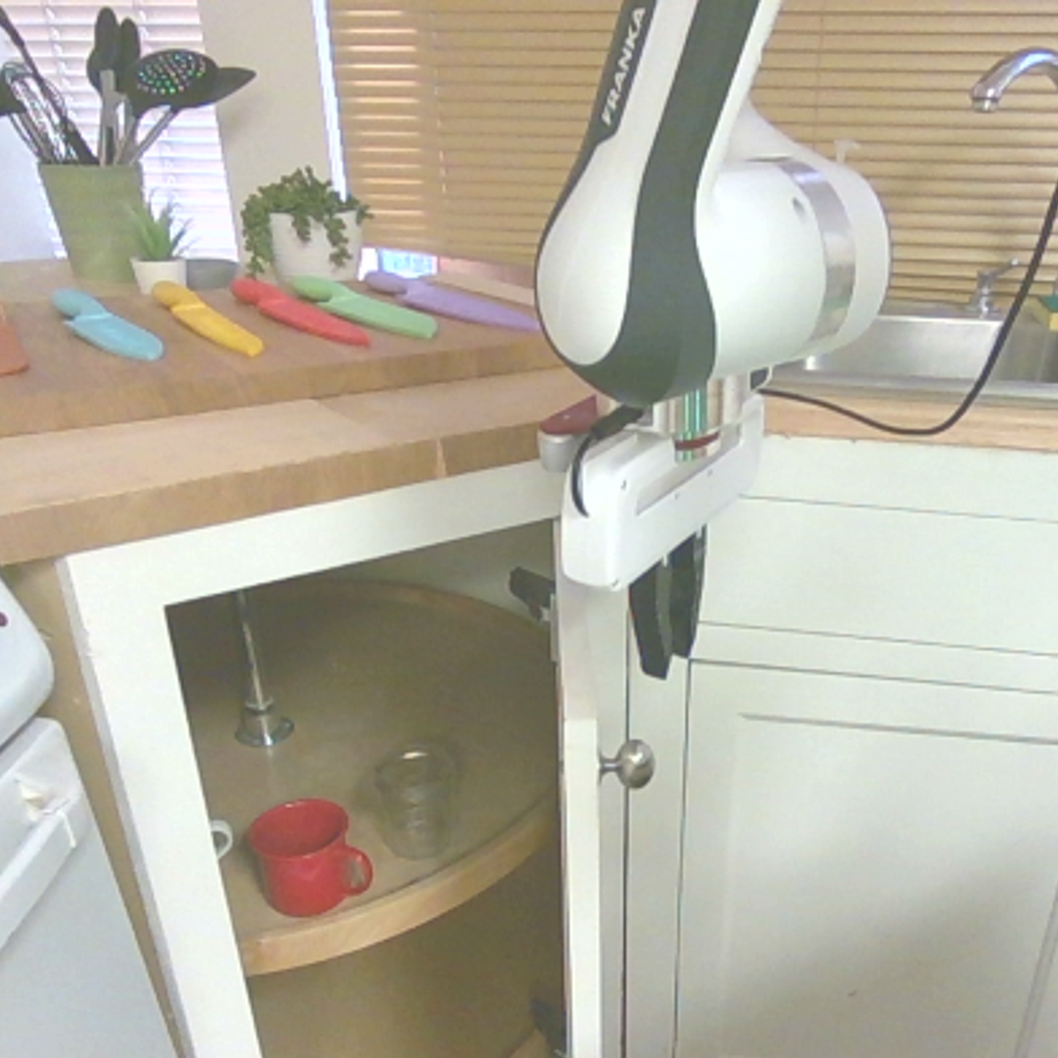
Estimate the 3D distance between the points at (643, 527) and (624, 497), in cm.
3.2
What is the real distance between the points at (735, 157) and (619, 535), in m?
0.198
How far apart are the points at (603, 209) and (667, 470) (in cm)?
20.6
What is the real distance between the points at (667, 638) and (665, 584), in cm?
4.1
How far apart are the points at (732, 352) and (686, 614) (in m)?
0.265
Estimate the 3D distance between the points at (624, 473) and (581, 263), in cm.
14.7
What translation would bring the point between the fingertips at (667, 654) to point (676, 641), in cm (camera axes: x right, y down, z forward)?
0.6, -0.9, 0.8
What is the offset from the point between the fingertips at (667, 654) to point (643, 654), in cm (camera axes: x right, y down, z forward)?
-1.7, 0.0, -1.8
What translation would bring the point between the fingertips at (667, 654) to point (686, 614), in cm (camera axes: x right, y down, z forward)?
1.3, -2.7, -0.8
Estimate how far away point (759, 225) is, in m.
0.451
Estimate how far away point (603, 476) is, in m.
0.560
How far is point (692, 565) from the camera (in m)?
0.687
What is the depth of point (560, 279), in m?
0.449
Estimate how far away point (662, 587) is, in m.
0.657
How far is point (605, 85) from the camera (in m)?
0.415
